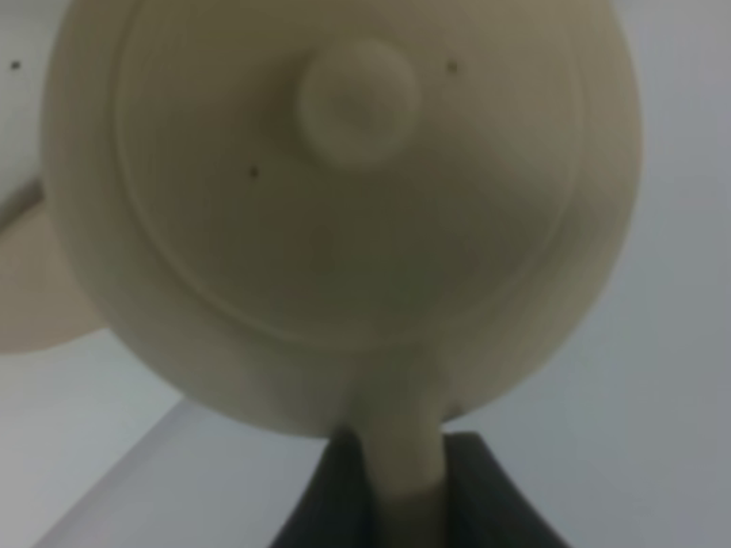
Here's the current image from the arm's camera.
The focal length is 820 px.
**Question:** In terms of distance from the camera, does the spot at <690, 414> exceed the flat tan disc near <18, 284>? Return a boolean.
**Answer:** true

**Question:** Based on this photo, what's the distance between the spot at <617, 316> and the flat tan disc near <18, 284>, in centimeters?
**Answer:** 32.7 centimeters

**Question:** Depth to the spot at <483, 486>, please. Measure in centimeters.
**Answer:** 9.8 centimeters

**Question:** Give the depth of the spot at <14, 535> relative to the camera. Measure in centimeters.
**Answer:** 51.6 centimeters

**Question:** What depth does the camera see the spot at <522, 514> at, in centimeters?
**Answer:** 9.3 centimeters

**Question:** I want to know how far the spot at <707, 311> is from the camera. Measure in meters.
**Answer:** 0.454 meters

